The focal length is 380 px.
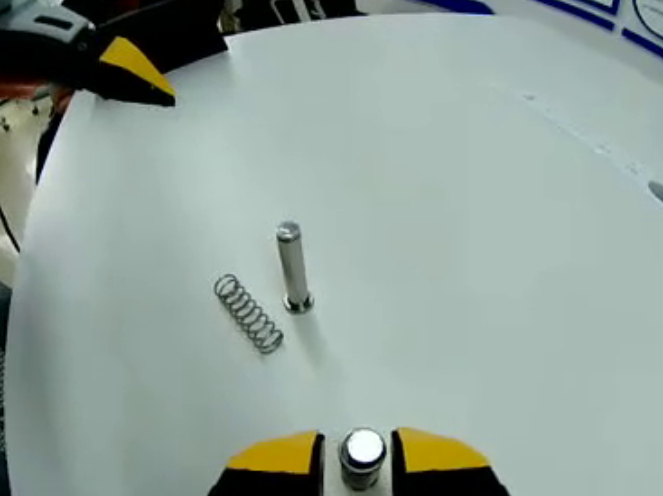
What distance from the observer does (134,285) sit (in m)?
0.230

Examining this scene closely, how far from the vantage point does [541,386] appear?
0.566 ft

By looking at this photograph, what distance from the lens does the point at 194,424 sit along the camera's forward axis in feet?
0.549

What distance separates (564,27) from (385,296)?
8.125 feet

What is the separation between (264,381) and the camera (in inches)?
7.28

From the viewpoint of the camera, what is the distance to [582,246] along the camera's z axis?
242 mm

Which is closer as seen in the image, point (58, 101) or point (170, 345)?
point (170, 345)

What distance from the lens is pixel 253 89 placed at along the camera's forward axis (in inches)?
17.35

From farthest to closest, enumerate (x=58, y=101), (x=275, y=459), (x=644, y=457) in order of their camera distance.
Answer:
(x=58, y=101)
(x=644, y=457)
(x=275, y=459)

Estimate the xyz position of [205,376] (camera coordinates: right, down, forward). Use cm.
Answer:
(-6.8, 6.8, 18.7)

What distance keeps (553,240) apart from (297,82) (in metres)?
0.354

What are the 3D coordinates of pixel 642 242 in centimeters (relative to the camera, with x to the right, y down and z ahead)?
(26.1, -0.6, 24.3)

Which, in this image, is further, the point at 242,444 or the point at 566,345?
the point at 566,345

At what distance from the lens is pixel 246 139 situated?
1.150 feet

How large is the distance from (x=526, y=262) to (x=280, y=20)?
2.404m

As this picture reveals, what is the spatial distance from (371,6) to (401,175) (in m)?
4.202

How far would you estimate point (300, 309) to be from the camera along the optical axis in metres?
0.213

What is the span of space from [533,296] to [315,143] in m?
0.227

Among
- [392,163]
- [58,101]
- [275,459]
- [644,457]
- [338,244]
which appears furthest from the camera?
[58,101]

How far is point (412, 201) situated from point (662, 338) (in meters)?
0.213

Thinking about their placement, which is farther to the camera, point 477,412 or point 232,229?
point 232,229

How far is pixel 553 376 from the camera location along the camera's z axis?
176mm

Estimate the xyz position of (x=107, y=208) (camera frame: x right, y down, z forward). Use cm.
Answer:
(-19.5, -3.5, 28.9)
